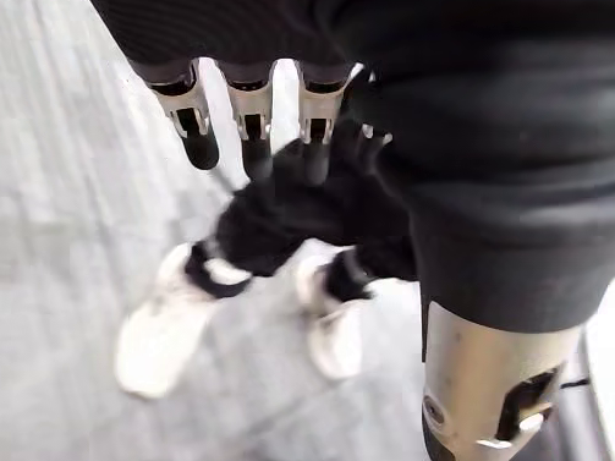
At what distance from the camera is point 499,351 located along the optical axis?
84mm

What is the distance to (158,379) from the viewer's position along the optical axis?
1.885 feet

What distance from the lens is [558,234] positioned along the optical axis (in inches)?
2.46

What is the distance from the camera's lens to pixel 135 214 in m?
0.715

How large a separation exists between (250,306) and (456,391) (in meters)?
0.701

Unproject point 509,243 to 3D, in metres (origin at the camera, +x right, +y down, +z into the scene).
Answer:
(0.035, 0.003, 0.066)

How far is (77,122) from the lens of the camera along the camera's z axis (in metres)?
0.746

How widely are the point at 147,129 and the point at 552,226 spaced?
2.976ft

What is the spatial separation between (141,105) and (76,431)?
2.245 ft

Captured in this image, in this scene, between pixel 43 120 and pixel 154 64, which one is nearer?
pixel 154 64

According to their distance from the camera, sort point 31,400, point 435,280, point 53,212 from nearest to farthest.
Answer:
point 435,280, point 31,400, point 53,212

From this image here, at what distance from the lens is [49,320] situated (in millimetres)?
536

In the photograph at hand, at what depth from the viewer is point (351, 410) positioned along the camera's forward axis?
2.614ft

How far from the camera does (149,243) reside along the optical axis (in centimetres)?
70.1

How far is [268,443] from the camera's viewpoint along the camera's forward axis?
64.4 cm

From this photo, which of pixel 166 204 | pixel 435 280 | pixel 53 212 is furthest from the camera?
pixel 166 204

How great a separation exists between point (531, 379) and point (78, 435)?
1.968 feet

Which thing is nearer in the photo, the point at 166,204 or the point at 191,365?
the point at 191,365

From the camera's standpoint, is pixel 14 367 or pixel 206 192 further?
pixel 206 192

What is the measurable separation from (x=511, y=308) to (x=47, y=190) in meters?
0.753

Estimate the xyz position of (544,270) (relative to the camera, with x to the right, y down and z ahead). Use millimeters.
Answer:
(43, 8, 69)

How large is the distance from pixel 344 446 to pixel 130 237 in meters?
0.601

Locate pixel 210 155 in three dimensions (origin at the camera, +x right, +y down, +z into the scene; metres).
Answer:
(-0.041, -0.031, 0.160)
